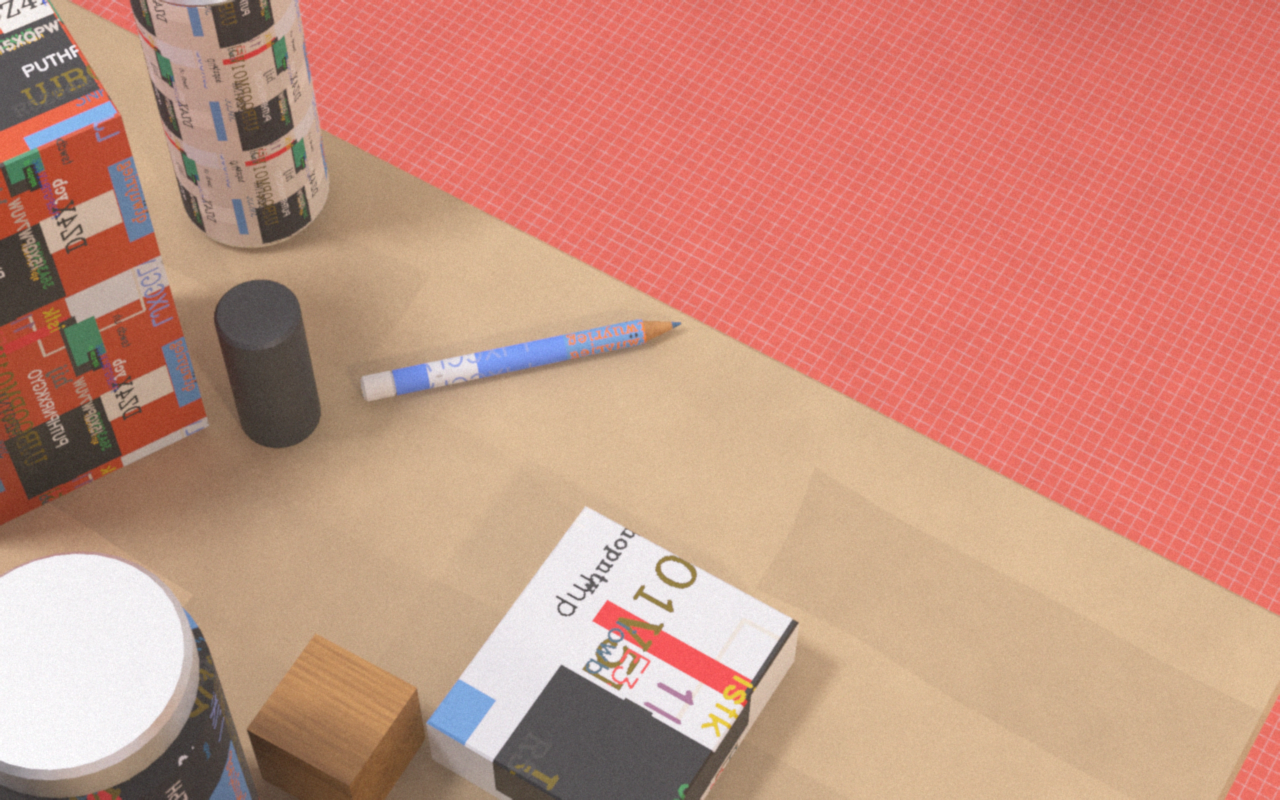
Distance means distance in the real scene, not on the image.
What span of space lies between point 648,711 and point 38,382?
21.5 centimetres

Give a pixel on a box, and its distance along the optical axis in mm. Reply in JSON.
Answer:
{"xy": [613, 677], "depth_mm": 711}

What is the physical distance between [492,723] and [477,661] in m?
0.021

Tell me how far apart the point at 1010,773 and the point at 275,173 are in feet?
1.041

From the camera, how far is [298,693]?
0.698 meters

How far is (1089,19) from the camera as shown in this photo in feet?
6.690

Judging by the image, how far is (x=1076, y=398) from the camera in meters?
1.825

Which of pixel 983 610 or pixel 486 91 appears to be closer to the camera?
pixel 983 610

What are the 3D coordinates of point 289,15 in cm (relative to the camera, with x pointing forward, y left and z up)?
(75.3, 11.3, 12.4)

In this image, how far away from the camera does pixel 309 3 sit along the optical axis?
204.5 centimetres

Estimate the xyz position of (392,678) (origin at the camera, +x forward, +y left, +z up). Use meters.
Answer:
(0.701, 0.074, -0.084)

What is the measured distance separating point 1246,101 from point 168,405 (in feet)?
4.646

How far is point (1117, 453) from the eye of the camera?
1798 mm

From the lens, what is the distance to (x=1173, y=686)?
74.1 cm

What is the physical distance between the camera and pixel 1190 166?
1.951m

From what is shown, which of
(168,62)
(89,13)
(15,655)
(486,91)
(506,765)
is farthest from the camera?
(486,91)

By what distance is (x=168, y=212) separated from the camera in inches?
33.15

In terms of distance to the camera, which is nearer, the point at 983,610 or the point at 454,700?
the point at 454,700

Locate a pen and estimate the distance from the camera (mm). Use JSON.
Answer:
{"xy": [511, 358], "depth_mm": 798}
